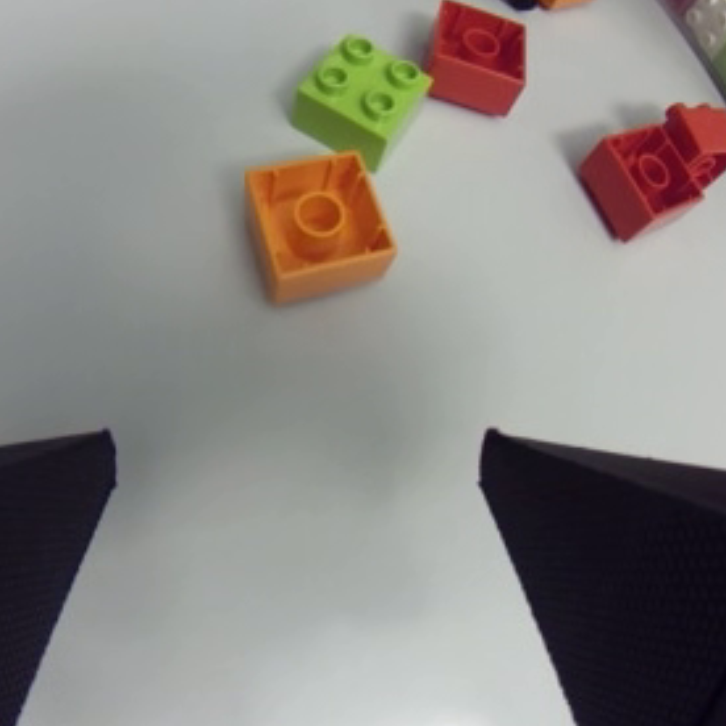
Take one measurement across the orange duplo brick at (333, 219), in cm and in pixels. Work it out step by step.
True span: about 3.4 cm
Endpoints: (253, 241), (377, 207)
Span in the image = sqrt((377 - 253)^2 + (241 - 207)^2) = 129 px
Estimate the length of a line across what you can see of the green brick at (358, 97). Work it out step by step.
True span: about 3.1 cm
Endpoints: (314, 71), (404, 125)
Span in the image = sqrt((404 - 314)^2 + (125 - 71)^2) = 105 px
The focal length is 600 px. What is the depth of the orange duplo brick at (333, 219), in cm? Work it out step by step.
Distance = focal length * true span / span in the image = 600 * 3.4 / 129 = 15.8 cm
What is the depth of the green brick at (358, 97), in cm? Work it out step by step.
Distance = focal length * true span / span in the image = 600 * 3.1 / 105 = 17.7 cm
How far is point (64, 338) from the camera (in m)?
0.154
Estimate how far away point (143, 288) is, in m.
0.162
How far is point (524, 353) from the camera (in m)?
0.168
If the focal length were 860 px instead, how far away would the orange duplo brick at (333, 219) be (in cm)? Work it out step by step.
Distance = focal length * true span / span in the image = 860 * 3.4 / 129 = 22.7 cm
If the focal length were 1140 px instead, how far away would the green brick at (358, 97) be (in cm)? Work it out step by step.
Distance = focal length * true span / span in the image = 1140 * 3.1 / 105 = 33.7 cm
